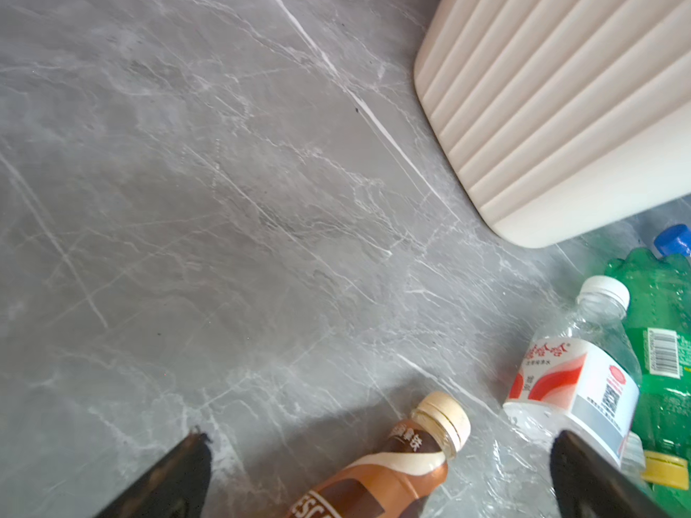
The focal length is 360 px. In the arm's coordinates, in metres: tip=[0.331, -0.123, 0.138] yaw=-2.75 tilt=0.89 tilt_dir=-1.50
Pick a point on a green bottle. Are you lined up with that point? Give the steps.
Green bottle: at (659, 324)
Going straight down, the gripper lands at: (299, 424)
Offset right in the image ≈ 0.250 m
Offset up in the image ≈ 0.059 m
Image right, in the arm's axes = (cos(yaw), sin(yaw)) = (cos(-2.75), sin(-2.75)) = (-0.924, -0.382)
Image up, in the arm's axes = (-sin(yaw), cos(yaw)) = (0.382, -0.924)
Move = offset right × image right + offset up × image up = 0.250 × (-0.924, -0.382) + 0.059 × (0.382, -0.924) = (-0.208, -0.150) m
Target = tip + move = (0.331, -0.123) + (-0.208, -0.150) = (0.123, -0.273) m
Distance to move = √((-0.208)² + (-0.150)²) = 0.256 m
Lined up (within 0.02 m)? 0.256 ≥ 0.02, so no
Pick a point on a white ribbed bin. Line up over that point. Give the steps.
White ribbed bin: at (624, 71)
Going straight down, the gripper lands at: (299, 424)
Offset right in the image ≈ 0.114 m
Offset up in the image ≈ 0.145 m
Image right, in the arm's axes = (cos(yaw), sin(yaw)) = (cos(-2.75), sin(-2.75)) = (-0.924, -0.382)
Image up, in the arm's axes = (-sin(yaw), cos(yaw)) = (0.382, -0.924)
Move = offset right × image right + offset up × image up = 0.114 × (-0.924, -0.382) + 0.145 × (0.382, -0.924) = (-0.050, -0.178) m
Target = tip + move = (0.331, -0.123) + (-0.050, -0.178) = (0.281, -0.301) m
Distance to move = √((-0.050)² + (-0.178)²) = 0.185 m
Already lined up (within 0.02 m)? 0.185 ≥ 0.02, so no
